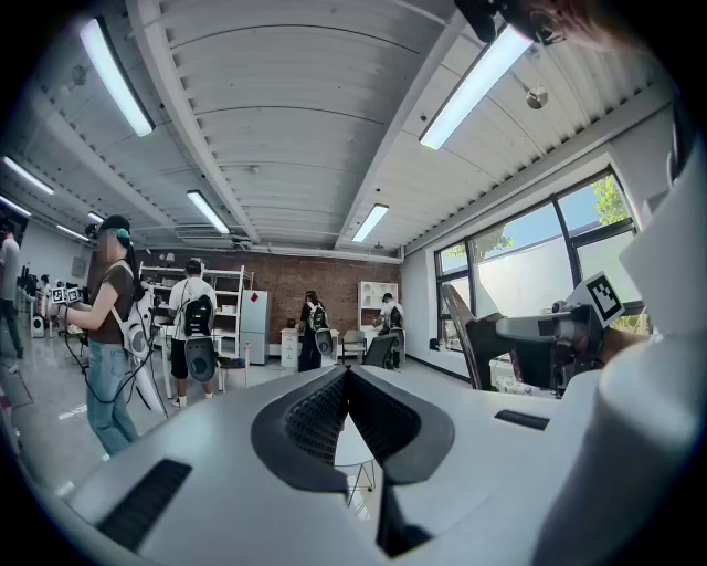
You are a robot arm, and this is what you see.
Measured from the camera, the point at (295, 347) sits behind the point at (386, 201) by 0.72 meters.
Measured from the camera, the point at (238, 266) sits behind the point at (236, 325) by 0.71 meters.
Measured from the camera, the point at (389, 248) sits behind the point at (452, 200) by 2.15 meters.
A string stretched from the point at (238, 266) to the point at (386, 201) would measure 3.48 meters.
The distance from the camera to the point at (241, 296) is 2.98 meters.
